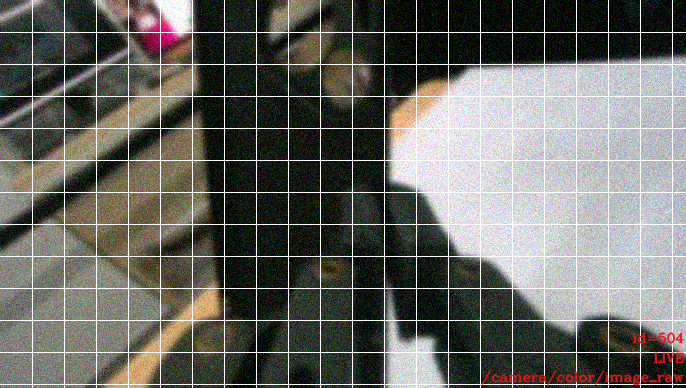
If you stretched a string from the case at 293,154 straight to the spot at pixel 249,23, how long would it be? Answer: 5.2 centimeters
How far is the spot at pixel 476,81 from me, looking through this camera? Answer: 57.0 centimeters
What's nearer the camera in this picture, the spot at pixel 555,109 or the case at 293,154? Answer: the case at 293,154
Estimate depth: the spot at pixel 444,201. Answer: 40.1 centimeters
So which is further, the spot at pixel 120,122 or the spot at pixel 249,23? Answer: the spot at pixel 120,122
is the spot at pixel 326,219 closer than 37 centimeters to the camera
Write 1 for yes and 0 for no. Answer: 1
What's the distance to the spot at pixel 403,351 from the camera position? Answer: 29.1 centimeters
